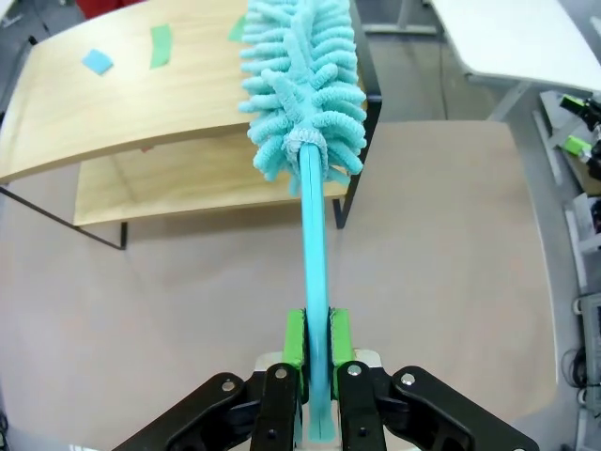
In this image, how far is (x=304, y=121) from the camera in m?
0.157

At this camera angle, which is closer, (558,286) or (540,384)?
(540,384)

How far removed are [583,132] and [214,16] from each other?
7.459ft

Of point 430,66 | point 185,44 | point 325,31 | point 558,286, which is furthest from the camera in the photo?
point 430,66

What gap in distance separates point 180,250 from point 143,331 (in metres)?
0.160

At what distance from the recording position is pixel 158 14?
0.937 ft

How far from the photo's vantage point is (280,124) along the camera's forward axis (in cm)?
16.0

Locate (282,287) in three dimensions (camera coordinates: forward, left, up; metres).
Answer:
(0.554, 0.039, -0.090)

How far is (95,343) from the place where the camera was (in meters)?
0.527

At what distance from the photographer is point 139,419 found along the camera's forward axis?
49.4 centimetres

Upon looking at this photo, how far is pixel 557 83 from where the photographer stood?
684mm

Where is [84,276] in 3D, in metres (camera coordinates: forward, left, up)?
(0.559, 0.429, -0.086)

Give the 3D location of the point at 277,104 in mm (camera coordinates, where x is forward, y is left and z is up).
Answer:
(161, 14, 63)

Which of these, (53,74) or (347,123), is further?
(53,74)

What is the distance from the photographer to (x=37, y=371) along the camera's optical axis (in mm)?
508

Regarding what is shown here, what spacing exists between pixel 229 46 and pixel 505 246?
1.859ft

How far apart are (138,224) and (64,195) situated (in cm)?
21.8

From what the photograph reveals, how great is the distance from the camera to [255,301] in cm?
54.9

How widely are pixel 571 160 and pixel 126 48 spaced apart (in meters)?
2.206

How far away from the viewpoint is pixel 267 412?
8.6 cm

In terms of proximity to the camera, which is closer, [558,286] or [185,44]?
[185,44]

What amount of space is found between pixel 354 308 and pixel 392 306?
0.063m

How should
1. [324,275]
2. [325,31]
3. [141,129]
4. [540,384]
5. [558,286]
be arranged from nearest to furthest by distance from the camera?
[324,275], [325,31], [141,129], [540,384], [558,286]
